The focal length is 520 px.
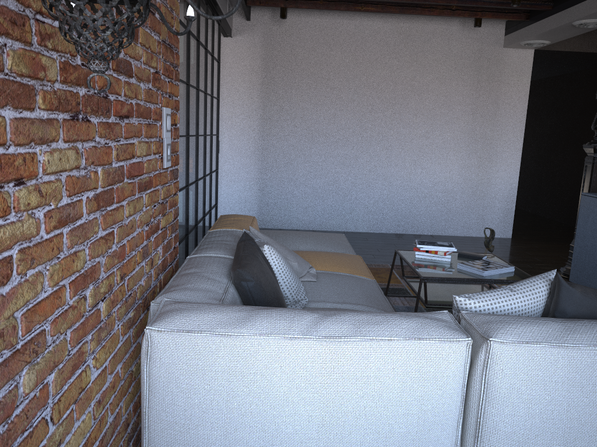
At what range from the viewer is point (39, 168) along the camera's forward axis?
1.12 metres

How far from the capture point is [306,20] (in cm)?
634

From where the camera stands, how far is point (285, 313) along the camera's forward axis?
5.58 ft

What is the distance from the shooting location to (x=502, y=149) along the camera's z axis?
669 cm

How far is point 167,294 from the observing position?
189 centimetres

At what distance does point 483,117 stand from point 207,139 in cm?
369

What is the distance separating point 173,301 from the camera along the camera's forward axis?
178cm

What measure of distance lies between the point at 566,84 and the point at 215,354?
8.77 meters

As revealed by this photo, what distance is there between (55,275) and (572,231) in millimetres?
7888

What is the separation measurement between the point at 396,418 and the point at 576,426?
0.56 m

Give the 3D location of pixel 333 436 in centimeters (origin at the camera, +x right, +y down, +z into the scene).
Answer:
(11, 64, 159)

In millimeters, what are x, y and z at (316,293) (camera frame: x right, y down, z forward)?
(97, 353, 2728)

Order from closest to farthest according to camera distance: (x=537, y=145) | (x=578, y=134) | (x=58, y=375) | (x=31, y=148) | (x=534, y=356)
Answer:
1. (x=31, y=148)
2. (x=58, y=375)
3. (x=534, y=356)
4. (x=578, y=134)
5. (x=537, y=145)

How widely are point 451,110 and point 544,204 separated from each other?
3580mm

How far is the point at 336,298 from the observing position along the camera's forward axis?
106 inches

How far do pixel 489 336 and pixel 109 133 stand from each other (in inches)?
52.0

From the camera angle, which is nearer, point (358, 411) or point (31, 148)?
point (31, 148)

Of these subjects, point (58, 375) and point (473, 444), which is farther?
point (473, 444)

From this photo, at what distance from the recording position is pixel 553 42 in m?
5.98

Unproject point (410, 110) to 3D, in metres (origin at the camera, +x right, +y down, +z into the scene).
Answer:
(1.42, -1.48, 6.57)

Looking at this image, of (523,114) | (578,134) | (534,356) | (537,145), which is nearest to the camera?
(534,356)

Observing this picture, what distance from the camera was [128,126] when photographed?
5.65 feet
